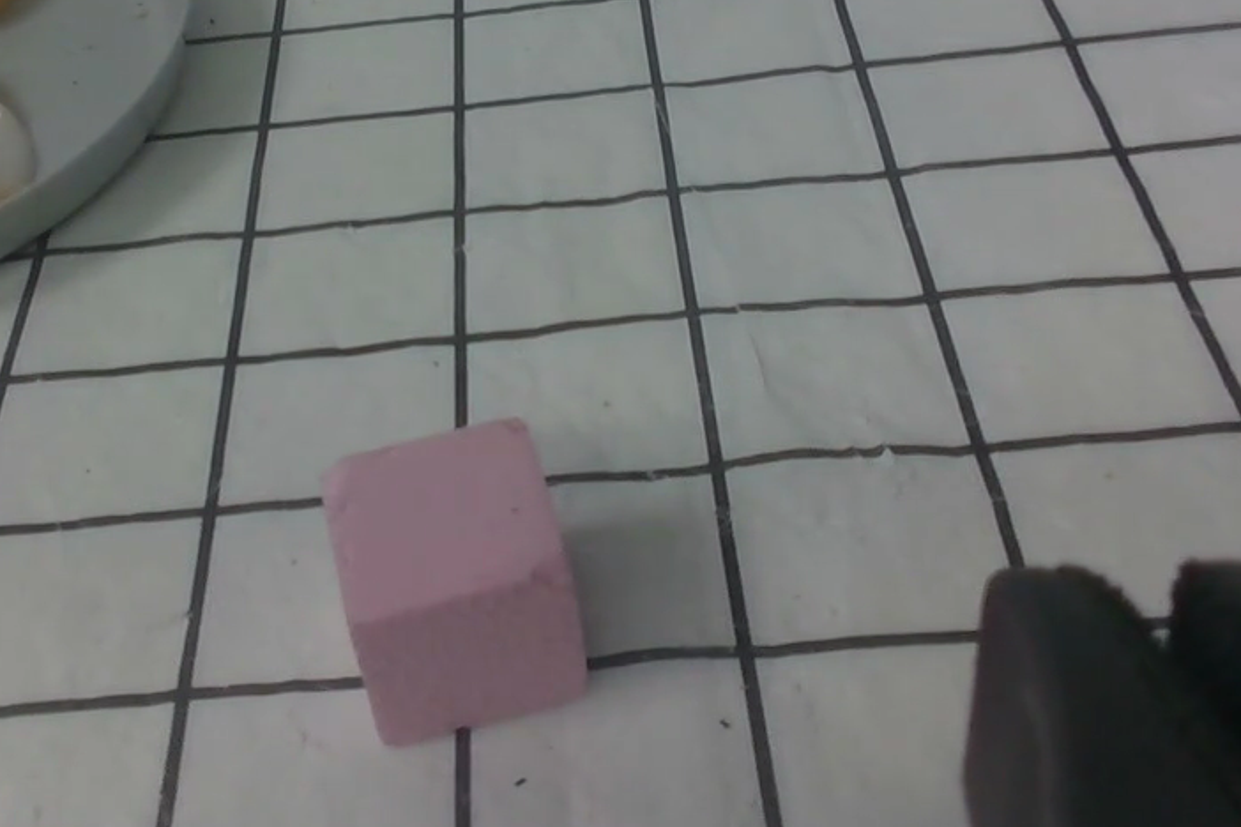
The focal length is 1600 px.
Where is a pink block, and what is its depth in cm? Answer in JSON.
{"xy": [455, 573], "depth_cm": 24.4}
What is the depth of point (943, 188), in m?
0.345
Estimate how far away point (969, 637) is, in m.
0.266
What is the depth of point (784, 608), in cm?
27.3
